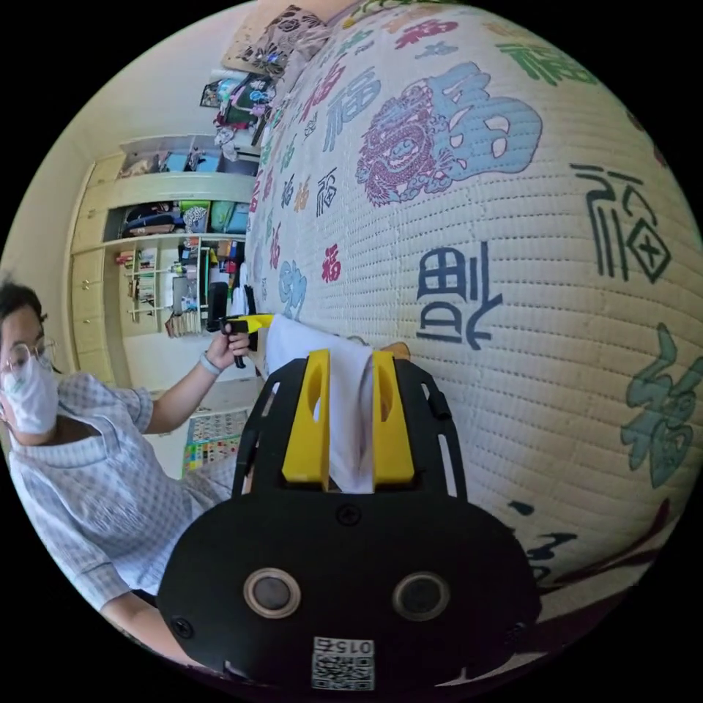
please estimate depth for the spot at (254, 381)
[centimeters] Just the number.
255.9
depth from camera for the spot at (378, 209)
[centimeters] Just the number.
13.7
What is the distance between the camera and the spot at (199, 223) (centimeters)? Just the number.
150.0
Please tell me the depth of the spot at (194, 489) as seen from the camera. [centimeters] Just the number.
29.1
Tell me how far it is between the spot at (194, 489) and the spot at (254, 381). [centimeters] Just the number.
248.0
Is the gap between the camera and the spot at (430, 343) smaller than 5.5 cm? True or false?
False.
